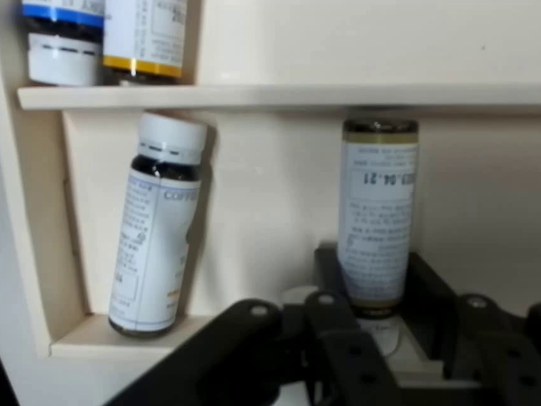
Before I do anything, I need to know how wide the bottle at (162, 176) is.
22 millimetres or so.
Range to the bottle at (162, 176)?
Looks like 151 millimetres.
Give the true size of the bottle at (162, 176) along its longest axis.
Approximately 79 millimetres.
